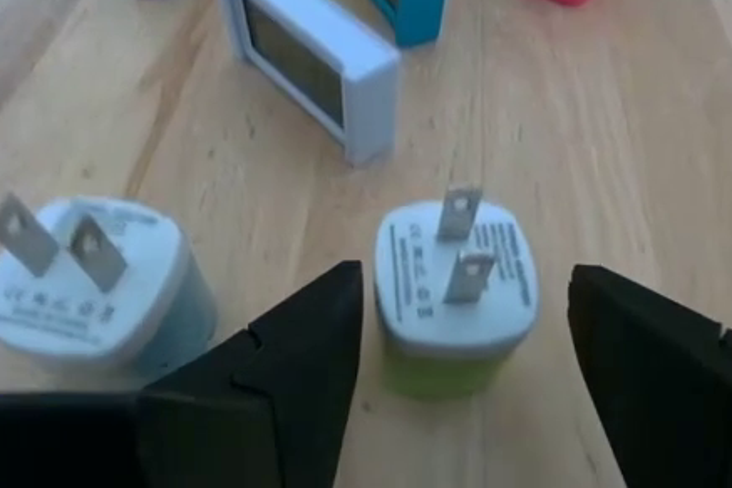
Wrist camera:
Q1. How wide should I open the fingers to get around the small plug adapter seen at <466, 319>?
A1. Roughly 2.9 cm.

